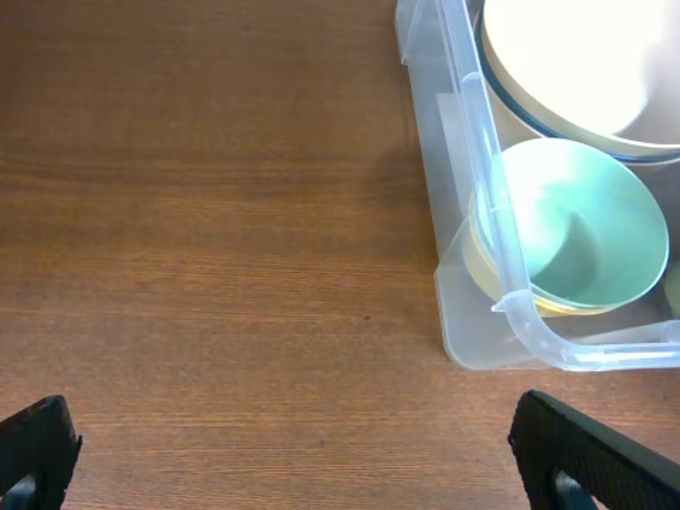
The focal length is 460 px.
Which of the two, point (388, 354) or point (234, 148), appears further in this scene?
point (234, 148)

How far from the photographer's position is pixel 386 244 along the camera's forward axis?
361mm

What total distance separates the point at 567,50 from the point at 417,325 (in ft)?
0.946

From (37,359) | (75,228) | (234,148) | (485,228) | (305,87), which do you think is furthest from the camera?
(305,87)

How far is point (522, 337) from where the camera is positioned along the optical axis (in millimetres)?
204

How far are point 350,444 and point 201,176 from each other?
22.9 cm

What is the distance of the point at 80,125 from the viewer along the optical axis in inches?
14.42

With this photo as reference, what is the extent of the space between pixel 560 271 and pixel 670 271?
95 millimetres

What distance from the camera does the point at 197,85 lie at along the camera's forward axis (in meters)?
0.397

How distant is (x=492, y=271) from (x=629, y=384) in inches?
6.04

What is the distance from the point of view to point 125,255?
1.078 feet

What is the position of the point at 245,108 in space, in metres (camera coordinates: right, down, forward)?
(-0.082, -0.127, 0.394)

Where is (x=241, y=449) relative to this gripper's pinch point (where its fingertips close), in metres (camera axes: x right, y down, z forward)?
(-0.054, 0.091, 0.196)

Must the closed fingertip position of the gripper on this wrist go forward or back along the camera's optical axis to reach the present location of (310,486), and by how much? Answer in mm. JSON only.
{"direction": "forward", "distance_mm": 193}

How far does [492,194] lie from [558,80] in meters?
0.251

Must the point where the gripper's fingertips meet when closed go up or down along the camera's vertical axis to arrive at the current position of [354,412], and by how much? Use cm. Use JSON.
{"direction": "down", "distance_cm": 7.2}

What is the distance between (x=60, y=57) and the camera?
1.281ft

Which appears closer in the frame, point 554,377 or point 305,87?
point 554,377

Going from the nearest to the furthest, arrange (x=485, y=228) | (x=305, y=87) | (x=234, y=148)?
1. (x=485, y=228)
2. (x=234, y=148)
3. (x=305, y=87)

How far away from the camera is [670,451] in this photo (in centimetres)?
32.9

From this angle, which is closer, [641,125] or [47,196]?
[47,196]

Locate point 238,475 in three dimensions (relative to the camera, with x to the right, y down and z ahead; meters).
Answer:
(-0.064, 0.139, 0.284)

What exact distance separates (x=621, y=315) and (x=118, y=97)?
0.441 m

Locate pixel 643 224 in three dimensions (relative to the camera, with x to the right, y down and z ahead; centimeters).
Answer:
(19.8, -2.0, 31.8)

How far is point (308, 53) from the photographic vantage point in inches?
16.80

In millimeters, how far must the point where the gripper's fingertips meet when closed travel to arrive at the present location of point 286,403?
222

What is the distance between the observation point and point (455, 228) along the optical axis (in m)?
0.342
